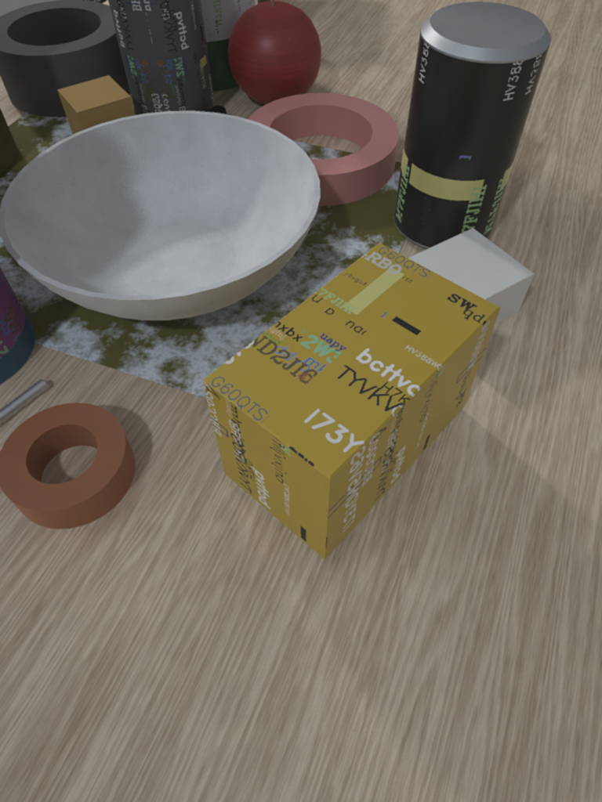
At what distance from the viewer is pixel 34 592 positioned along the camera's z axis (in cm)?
24.4

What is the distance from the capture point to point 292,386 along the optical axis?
0.216 meters

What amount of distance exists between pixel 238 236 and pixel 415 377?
0.206 m

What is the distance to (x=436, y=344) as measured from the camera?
228 mm

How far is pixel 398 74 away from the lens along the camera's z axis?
1.718 ft

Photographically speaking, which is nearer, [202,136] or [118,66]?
[202,136]

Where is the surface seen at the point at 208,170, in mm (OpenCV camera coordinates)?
(-63, -158, 392)

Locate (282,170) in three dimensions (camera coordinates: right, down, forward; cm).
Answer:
(-1.2, -14.7, 36.6)

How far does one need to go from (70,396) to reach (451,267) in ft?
0.725

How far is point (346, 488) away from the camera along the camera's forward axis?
0.703 feet

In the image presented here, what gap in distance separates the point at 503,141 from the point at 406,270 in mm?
120

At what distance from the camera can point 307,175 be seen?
13.47 inches

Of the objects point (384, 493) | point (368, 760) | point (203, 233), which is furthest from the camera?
point (203, 233)

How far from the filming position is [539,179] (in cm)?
42.2

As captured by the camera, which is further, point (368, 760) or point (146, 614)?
point (146, 614)

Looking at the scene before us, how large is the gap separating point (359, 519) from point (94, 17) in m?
0.496

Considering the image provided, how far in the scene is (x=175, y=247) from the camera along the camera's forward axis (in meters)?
0.372
